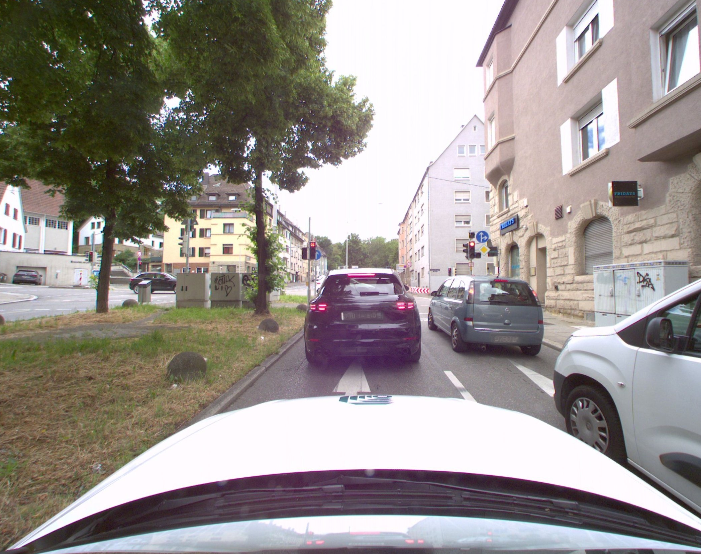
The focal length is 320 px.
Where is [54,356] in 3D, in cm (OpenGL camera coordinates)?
(-419, -110, -475)

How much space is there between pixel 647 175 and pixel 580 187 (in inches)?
98.4

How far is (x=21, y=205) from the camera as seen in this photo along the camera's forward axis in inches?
1520

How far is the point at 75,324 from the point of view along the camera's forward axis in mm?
8645

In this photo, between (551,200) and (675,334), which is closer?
(675,334)

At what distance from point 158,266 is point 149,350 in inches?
2217

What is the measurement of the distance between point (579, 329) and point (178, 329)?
802 centimetres

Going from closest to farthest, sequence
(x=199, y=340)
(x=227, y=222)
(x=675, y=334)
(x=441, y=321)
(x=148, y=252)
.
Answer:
1. (x=675, y=334)
2. (x=199, y=340)
3. (x=441, y=321)
4. (x=227, y=222)
5. (x=148, y=252)

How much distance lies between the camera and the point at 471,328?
6194 mm

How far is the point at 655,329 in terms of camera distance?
2.04 m

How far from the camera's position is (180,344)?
5.91 meters

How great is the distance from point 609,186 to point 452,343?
5843 millimetres

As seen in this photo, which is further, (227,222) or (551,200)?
(227,222)

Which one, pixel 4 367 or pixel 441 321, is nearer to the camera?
pixel 4 367

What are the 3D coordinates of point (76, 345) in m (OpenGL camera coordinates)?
(-4.32, -1.07, -5.30)

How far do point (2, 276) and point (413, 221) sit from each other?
4791 centimetres

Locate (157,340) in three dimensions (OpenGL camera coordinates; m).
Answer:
(-3.44, -1.11, -5.95)

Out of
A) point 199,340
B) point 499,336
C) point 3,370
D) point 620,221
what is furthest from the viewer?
point 620,221

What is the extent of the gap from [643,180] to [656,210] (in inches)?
34.6

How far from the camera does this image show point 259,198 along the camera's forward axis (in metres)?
9.96

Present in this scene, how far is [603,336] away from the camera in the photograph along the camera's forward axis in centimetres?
256

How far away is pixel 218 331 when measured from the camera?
24.9ft

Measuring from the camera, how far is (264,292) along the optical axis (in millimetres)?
10254
